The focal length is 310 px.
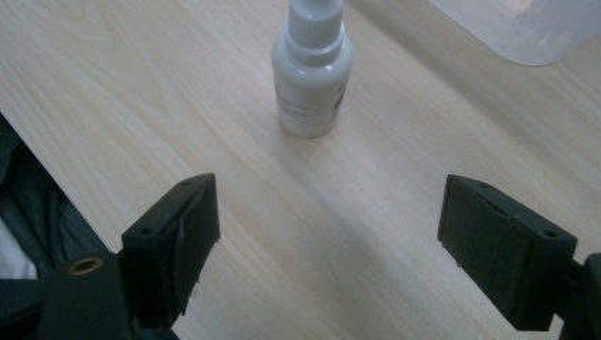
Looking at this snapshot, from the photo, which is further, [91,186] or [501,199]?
[91,186]

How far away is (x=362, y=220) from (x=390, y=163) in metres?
0.032

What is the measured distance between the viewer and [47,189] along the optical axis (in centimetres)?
24.1

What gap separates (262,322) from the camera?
132 mm

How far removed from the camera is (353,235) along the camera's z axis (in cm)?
14.3

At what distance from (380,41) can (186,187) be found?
0.460ft

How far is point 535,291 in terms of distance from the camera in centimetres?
6.5

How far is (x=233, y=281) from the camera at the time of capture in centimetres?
13.6

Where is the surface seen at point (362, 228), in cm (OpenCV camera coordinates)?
(2.9, 2.8, 14.4)

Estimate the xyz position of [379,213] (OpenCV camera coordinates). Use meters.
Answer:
(0.038, 0.021, 0.146)

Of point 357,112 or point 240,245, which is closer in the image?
point 240,245

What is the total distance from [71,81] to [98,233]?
8.4 cm

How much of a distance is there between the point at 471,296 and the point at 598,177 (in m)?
0.092

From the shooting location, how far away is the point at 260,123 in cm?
15.8

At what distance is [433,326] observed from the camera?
13.3 cm

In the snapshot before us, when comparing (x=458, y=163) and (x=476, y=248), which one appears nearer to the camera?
(x=476, y=248)

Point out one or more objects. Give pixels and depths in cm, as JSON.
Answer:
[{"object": "box", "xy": [523, 27], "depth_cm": 17.8}]

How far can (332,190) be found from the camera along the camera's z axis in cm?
14.9
